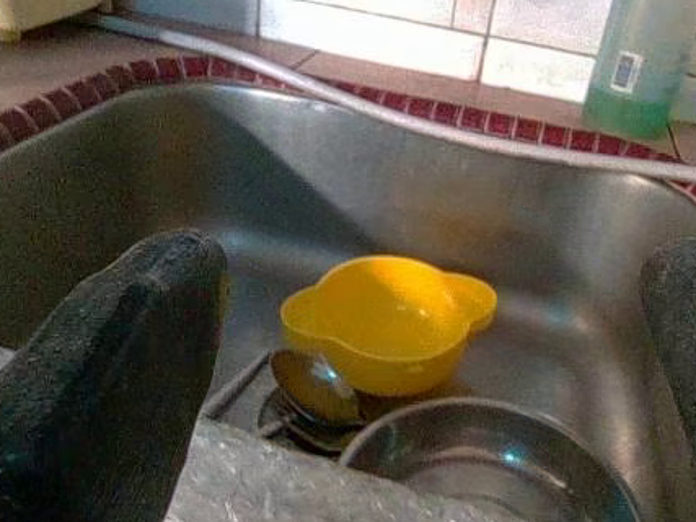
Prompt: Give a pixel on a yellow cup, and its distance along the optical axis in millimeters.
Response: (380, 317), 445 millimeters

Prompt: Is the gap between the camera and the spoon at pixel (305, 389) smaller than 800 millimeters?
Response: yes

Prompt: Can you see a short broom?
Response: no

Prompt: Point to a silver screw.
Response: not in the image

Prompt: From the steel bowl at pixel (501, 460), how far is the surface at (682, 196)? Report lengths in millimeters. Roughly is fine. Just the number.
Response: 199

